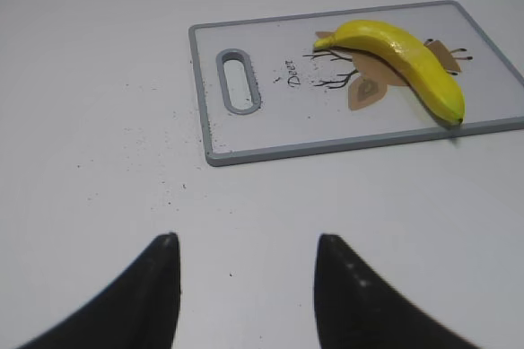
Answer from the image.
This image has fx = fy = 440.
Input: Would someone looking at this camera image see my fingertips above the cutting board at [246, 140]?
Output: No.
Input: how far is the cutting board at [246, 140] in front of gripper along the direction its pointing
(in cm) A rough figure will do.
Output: Still 32 cm.
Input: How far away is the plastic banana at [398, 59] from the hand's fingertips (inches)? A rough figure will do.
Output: It measures 17 in.
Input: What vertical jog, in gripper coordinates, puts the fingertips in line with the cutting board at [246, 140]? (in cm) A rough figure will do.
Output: Shift 7 cm down.
